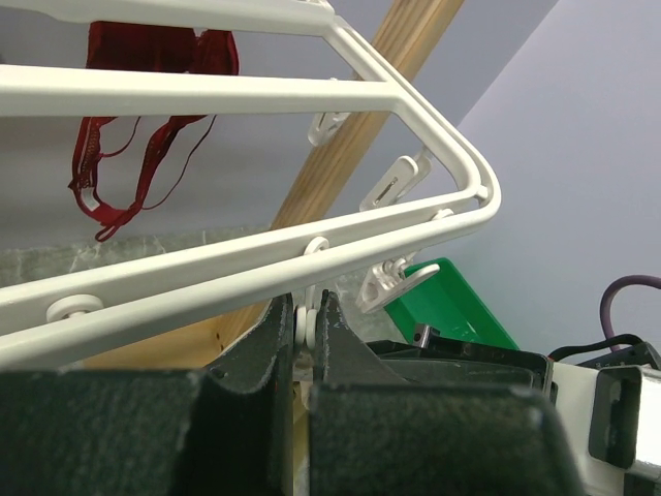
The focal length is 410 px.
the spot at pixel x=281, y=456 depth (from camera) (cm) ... 6.3
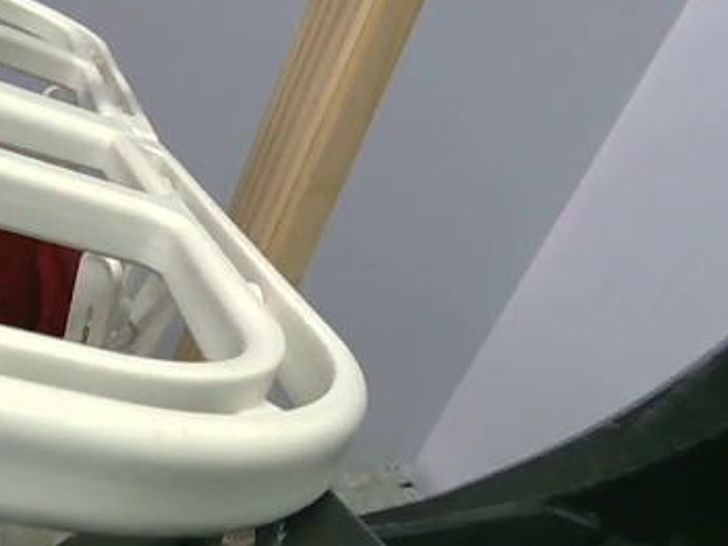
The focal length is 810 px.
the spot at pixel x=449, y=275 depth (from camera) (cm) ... 86.2
